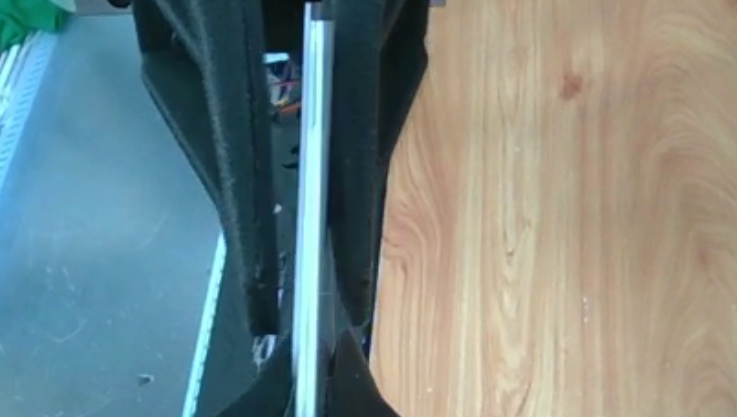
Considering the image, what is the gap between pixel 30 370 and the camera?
0.587 m

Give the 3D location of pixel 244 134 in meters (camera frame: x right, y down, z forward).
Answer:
(-0.017, -0.010, 0.108)

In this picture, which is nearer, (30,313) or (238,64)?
(238,64)

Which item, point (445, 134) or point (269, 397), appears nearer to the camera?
point (269, 397)

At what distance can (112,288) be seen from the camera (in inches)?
22.76

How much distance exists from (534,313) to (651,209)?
0.072 meters

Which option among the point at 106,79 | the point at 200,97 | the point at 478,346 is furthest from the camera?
the point at 106,79

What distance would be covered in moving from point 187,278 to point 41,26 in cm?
51.4

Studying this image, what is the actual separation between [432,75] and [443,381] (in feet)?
0.662

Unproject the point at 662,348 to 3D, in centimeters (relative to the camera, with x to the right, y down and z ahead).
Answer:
(12.4, 5.9, 33.2)

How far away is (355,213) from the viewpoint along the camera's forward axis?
10.9cm

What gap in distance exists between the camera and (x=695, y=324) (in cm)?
32.9

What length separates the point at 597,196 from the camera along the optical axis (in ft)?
1.271

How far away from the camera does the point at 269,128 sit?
110 mm

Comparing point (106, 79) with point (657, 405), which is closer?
point (657, 405)

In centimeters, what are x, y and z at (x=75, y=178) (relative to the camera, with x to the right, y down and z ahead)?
(-25.9, -2.6, 69.3)

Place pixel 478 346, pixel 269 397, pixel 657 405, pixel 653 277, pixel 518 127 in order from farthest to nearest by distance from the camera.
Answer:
pixel 518 127 → pixel 478 346 → pixel 653 277 → pixel 657 405 → pixel 269 397

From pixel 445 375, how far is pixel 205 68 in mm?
300

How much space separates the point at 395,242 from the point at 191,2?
34.2cm

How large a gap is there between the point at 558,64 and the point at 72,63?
56.2cm

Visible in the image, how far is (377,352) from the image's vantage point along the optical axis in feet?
1.362

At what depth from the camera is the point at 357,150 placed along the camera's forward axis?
10.9 centimetres

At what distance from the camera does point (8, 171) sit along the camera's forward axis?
779 mm
